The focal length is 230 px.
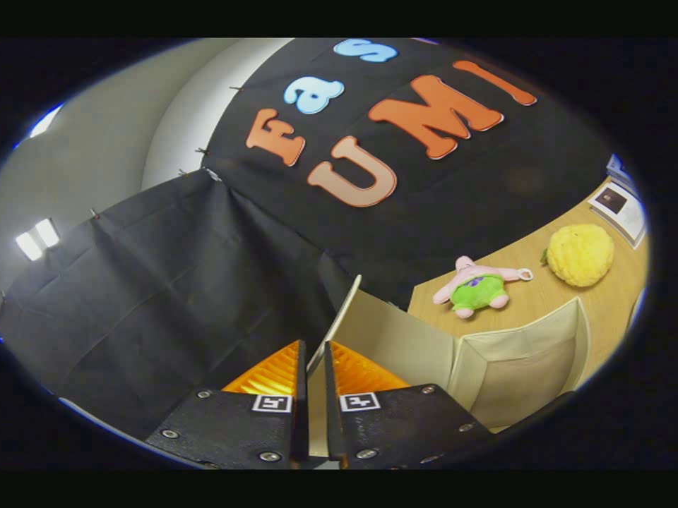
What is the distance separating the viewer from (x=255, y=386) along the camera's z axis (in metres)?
0.081

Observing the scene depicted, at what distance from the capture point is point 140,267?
55.0cm

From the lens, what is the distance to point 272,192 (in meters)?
0.949

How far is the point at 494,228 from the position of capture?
670mm

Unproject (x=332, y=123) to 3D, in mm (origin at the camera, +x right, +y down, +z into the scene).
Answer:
(-9, -510, 672)

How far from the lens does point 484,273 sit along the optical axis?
463mm

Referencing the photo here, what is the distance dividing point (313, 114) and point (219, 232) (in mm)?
629

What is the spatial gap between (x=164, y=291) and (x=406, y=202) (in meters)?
0.883

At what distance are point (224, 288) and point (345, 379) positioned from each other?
750 millimetres

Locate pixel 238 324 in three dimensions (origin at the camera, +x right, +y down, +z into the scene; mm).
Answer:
(-339, 275, 701)

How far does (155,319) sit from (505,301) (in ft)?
3.082

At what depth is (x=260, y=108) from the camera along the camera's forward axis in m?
0.697

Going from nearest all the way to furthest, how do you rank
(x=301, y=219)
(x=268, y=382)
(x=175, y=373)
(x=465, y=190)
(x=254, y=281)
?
(x=268, y=382)
(x=175, y=373)
(x=465, y=190)
(x=254, y=281)
(x=301, y=219)

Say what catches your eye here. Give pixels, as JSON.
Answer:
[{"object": "light wooden tabletop", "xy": [561, 300]}, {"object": "beige fabric storage box", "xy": [515, 367]}]

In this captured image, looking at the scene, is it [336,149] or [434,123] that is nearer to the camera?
[434,123]

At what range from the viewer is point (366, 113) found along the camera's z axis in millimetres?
608

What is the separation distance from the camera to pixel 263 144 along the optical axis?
812 mm

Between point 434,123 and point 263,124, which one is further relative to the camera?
point 263,124
